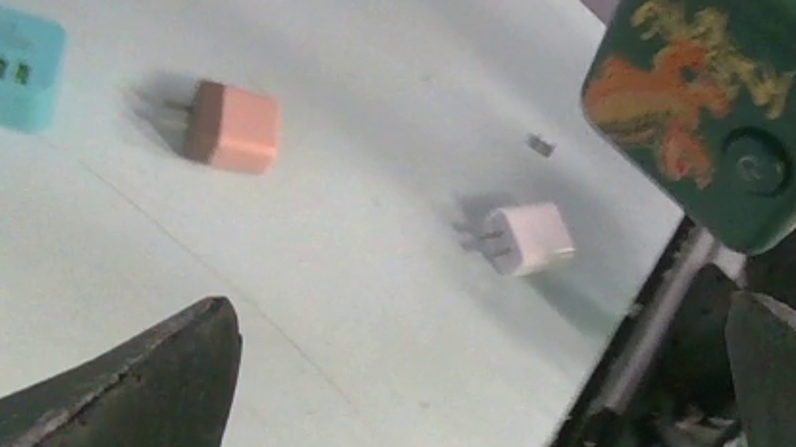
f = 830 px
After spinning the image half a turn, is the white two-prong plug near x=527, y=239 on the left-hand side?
yes
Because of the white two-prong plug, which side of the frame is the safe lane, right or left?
left
